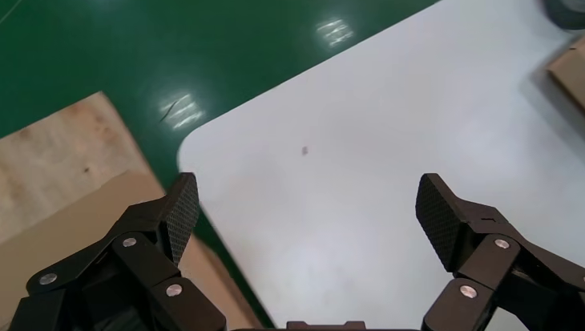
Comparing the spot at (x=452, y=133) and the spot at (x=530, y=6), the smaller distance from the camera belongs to the spot at (x=452, y=133).
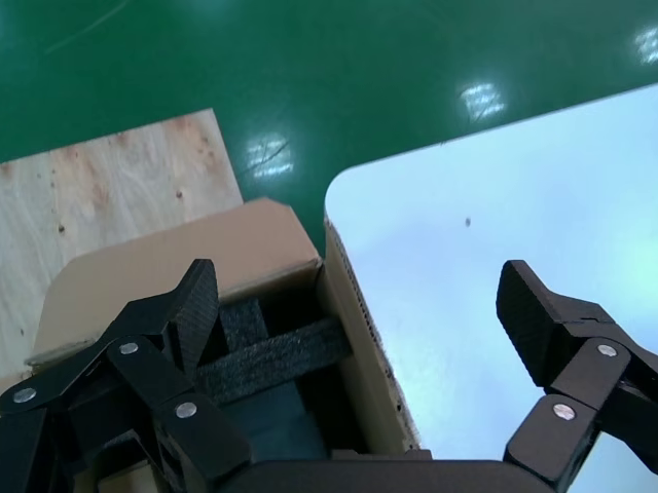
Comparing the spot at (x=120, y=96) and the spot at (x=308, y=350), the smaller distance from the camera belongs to the spot at (x=308, y=350).
